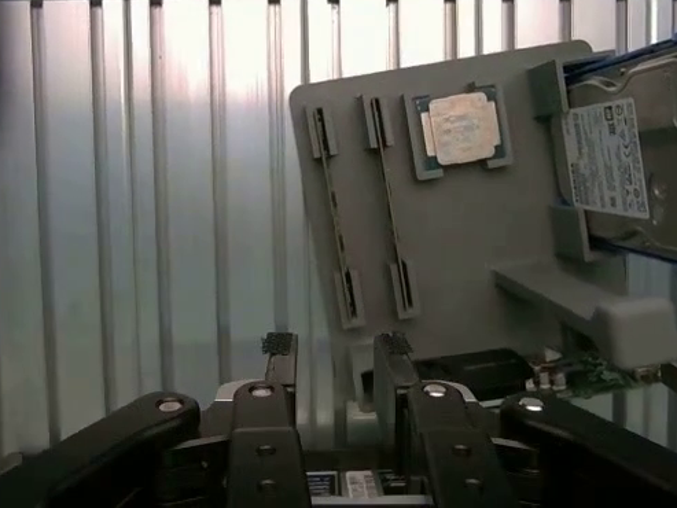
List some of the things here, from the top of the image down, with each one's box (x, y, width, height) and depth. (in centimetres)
1. gray plastic tray: [291, 41, 301, 359]; 36.3 cm
2. green circuit board: [533, 353, 126, 45]; 30.9 cm

